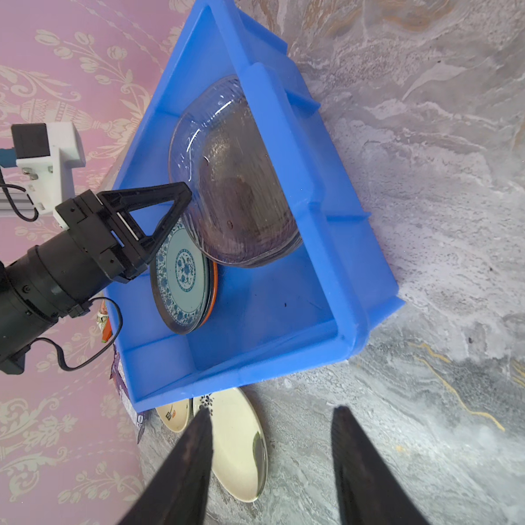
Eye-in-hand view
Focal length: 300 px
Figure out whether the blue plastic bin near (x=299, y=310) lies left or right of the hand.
Right, as far as I can tell.
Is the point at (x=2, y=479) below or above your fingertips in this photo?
In the photo, the point at (x=2, y=479) is below the fingertips.
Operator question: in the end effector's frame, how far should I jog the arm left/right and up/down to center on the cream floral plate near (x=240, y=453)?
It's 3.6 cm left and 30.2 cm down in the gripper's frame.
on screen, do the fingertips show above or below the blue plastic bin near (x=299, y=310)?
In the 2D image, the fingertips are below the blue plastic bin near (x=299, y=310).
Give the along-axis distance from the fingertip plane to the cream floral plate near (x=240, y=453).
17.5 cm along the approach axis.
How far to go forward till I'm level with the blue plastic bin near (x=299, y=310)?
Around 17.5 cm to go.
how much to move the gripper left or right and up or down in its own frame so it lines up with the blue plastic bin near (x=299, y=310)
To center the blue plastic bin near (x=299, y=310) on the tool axis, the gripper moves 3.1 cm right and 8.8 cm down.
